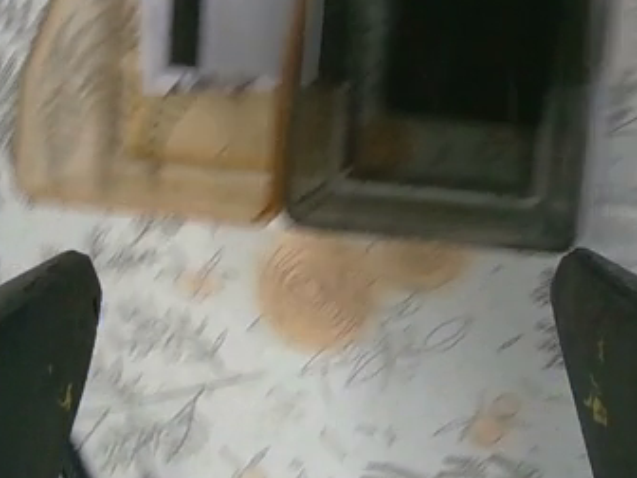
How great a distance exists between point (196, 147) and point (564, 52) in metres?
0.132

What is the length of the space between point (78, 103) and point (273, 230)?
8.7 centimetres

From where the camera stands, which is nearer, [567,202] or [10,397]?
[10,397]

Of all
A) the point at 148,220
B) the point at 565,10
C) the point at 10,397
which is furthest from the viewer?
the point at 148,220

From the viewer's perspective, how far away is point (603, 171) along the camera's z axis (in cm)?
27.2

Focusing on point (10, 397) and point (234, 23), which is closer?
point (10, 397)

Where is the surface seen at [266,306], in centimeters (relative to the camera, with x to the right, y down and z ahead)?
(-1.9, 2.4, 30.2)

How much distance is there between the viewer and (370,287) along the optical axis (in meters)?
0.294

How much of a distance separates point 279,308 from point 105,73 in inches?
4.21

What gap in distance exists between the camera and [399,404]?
0.982 feet

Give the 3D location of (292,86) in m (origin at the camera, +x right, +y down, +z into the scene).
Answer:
(-0.009, -0.052, 0.274)

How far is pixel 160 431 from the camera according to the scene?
1.043ft

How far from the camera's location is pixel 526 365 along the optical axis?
289mm

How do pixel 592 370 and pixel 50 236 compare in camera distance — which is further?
pixel 50 236

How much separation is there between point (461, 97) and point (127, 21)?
4.84 inches

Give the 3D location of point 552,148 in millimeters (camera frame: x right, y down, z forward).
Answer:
(78, -31, 272)

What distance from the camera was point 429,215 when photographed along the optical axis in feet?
0.933

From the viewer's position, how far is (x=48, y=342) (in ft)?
0.416

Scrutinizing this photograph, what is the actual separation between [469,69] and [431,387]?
0.113 m

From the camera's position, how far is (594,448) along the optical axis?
13.2cm

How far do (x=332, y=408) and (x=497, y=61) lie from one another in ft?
0.448

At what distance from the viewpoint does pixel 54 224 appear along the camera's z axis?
311 millimetres

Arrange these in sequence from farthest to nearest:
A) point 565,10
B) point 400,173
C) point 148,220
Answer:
point 148,220 → point 400,173 → point 565,10
